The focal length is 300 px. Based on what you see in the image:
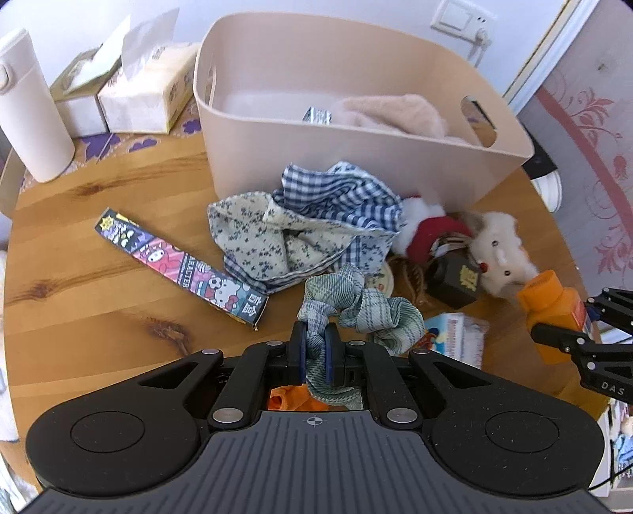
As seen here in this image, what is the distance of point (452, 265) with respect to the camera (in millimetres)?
252

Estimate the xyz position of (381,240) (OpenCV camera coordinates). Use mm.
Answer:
(47, -20, 218)

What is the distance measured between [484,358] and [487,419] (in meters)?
0.254

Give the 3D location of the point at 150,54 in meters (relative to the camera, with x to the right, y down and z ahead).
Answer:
(-0.189, -0.240, 0.221)

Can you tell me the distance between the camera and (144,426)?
0.051 m

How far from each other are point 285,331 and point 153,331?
11.3 centimetres

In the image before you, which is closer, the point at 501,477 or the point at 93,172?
the point at 501,477

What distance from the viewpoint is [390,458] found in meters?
0.047

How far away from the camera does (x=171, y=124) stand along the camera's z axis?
0.279 meters

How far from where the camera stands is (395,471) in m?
0.044

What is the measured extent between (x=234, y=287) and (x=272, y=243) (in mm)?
45

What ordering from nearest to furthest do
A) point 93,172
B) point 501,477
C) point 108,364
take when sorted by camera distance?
point 501,477 < point 108,364 < point 93,172

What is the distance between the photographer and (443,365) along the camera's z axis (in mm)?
86

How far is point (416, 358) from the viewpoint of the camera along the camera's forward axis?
89 mm

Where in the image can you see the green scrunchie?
[358, 306]

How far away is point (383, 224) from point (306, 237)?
0.057 m

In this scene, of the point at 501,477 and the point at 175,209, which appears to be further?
the point at 175,209

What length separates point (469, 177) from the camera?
0.220m
